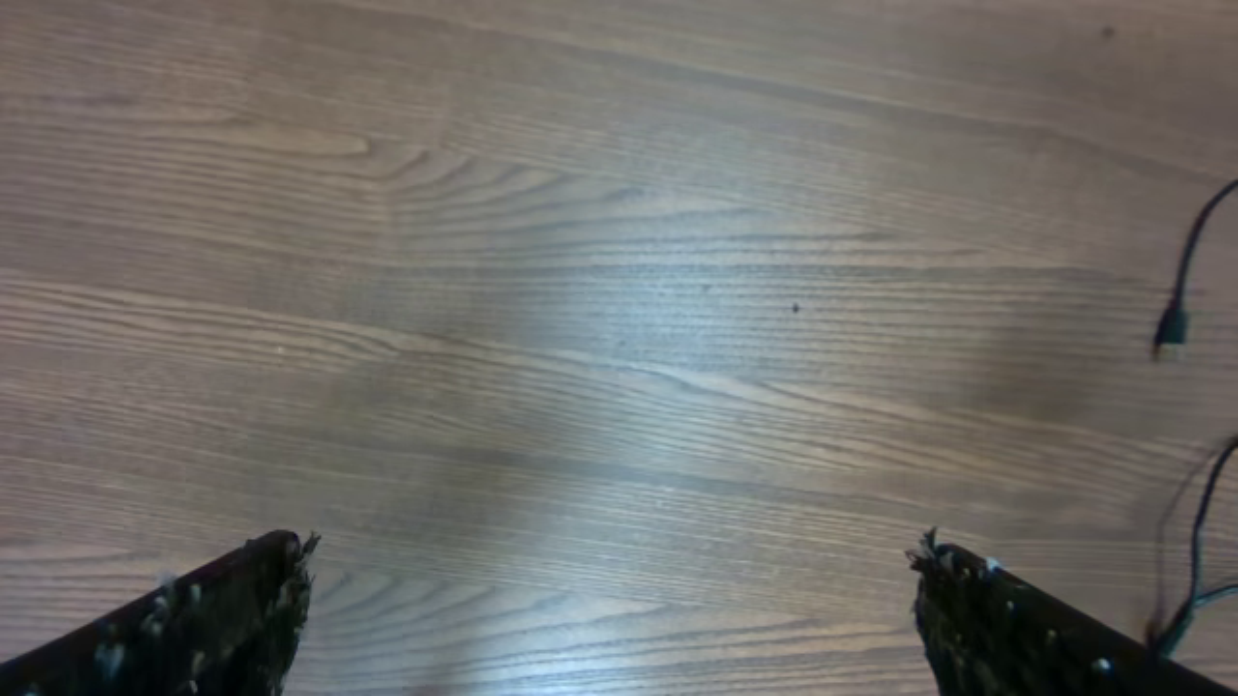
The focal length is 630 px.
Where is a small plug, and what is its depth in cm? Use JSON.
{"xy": [1171, 329], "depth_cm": 48.1}
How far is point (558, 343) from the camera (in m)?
0.427
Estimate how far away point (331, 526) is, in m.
0.409
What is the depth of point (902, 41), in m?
0.458
